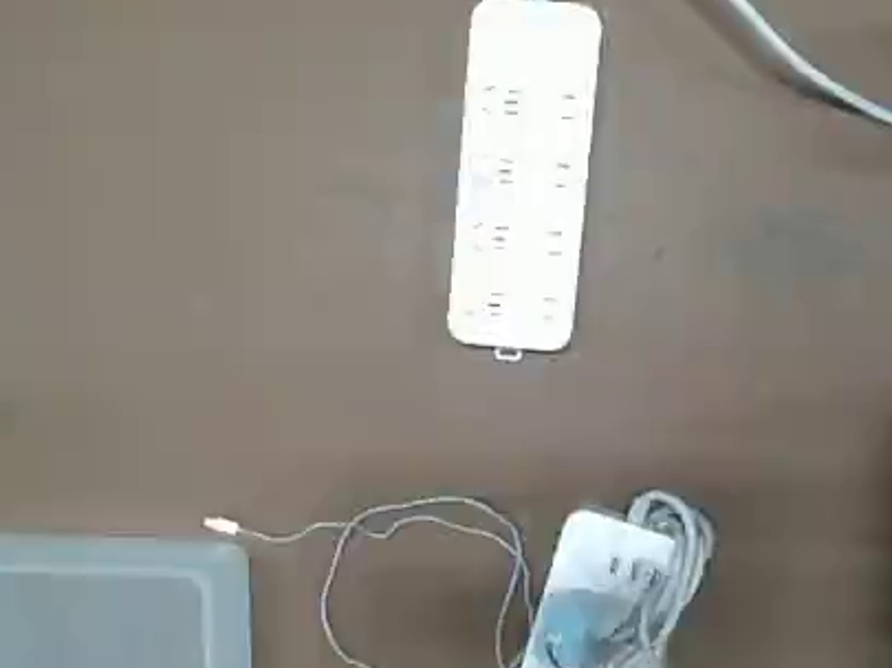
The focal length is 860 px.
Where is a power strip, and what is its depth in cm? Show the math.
Pixel: (536, 49)
Edge pixels: (458, 174), (587, 185)
Size in the image = √((587 - 458)² + (185 - 174)²) = 129 px
True size ≈ 8.2 cm
Depth = focal length · true size / size in the image = 860 · 8.2 / 129 = 54.7 cm
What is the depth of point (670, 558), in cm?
55.3
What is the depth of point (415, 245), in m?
0.566
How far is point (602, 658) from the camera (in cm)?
56.0
